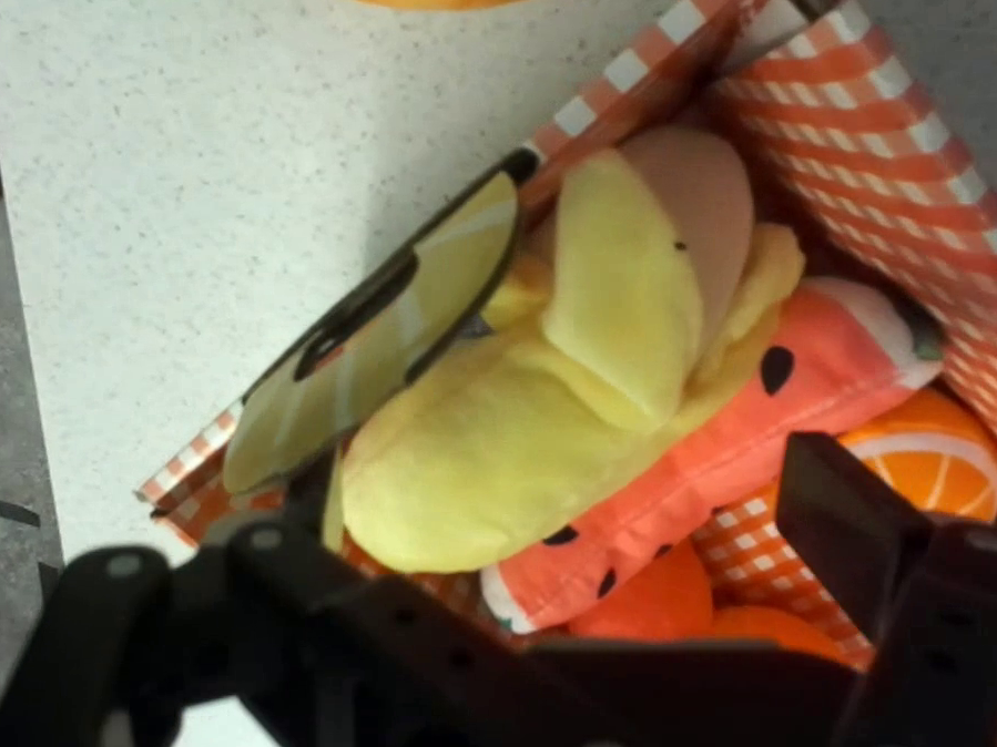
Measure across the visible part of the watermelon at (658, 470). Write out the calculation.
Actual span ≈ 13.0 cm
Opposite edges: (484, 585), (904, 308)
Apparent span = √((904 - 484)² + (585 - 308)²) = 503 px
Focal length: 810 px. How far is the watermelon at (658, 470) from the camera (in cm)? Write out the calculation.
Distance from the camera = focal length · actual span / apparent span = 810 · 13.0 / 503 = 20.9 cm
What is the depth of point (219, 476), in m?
0.210
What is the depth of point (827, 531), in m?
0.141
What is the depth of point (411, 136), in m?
0.242
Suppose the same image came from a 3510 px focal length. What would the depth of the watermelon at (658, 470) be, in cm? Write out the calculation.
Distance from the camera = focal length · actual span / apparent span = 3510 · 13.0 / 503 = 90.7 cm
